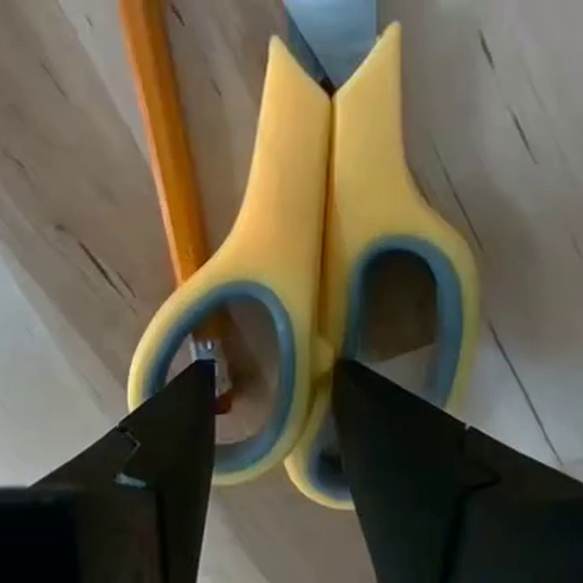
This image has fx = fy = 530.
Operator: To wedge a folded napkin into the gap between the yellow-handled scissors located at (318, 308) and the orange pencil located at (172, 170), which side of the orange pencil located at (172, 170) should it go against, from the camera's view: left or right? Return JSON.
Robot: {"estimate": "right"}
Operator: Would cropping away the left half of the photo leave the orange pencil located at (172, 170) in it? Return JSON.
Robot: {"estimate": "no"}
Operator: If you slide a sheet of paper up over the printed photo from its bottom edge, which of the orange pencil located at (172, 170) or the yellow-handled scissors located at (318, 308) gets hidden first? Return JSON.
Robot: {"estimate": "the yellow-handled scissors"}
